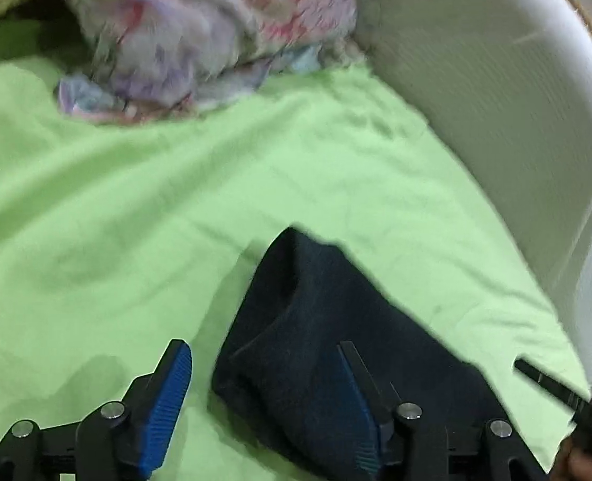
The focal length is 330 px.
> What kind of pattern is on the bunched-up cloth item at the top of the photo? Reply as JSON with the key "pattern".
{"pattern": "floral"}
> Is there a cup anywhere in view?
No, there isn't one.
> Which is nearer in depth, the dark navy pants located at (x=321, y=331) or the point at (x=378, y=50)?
It's the dark navy pants located at (x=321, y=331).
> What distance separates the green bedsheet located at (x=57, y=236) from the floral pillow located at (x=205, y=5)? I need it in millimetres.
I'd say 177 mm.
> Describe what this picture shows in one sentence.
A robot gripper with blue-lined fingers is over a crumpled dark piece of fabric on a light green sheet, with a bunched-up patterned cloth item behind it.
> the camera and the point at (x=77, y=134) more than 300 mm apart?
no
